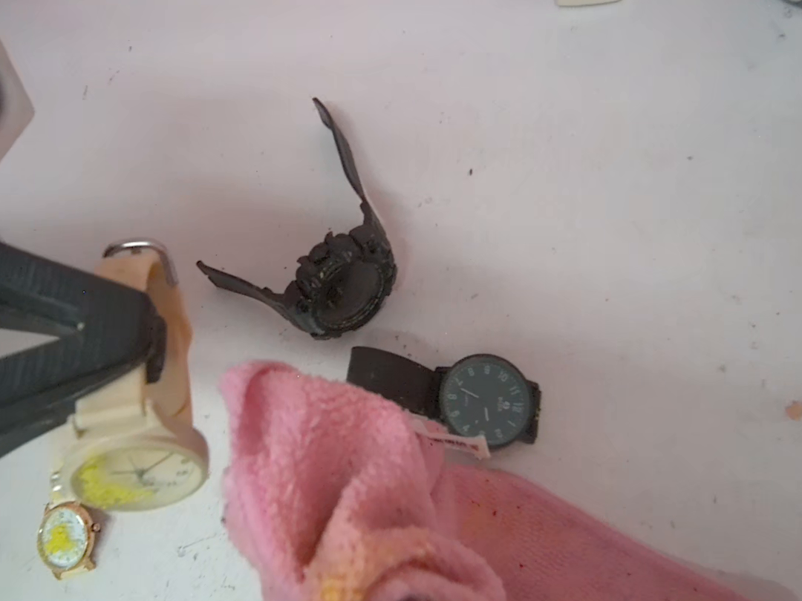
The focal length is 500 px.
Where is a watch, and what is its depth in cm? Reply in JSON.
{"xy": [479, 395], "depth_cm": 22.3}
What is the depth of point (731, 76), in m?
0.255
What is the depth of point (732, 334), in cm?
21.0
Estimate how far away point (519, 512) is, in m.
0.199
